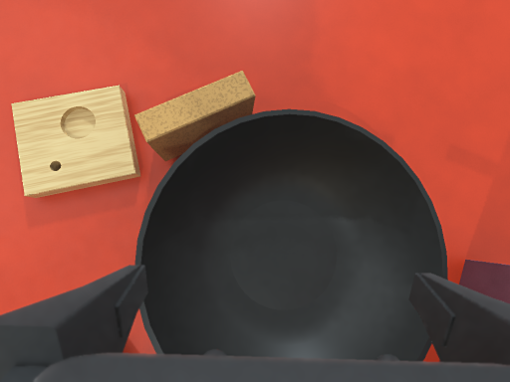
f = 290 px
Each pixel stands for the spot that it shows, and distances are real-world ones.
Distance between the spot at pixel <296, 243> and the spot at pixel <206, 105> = 10.5 cm
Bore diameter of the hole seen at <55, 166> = 0.7 cm
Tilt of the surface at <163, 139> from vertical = 1°
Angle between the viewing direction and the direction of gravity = 9°
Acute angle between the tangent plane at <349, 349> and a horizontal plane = 48°
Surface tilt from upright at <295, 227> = 90°
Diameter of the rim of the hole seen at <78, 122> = 2.2 cm
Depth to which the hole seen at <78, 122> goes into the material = 0.4 cm
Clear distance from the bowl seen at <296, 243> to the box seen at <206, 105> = 0.7 cm
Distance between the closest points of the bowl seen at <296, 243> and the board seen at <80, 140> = 3.9 cm
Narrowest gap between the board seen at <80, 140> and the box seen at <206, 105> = 1.4 cm
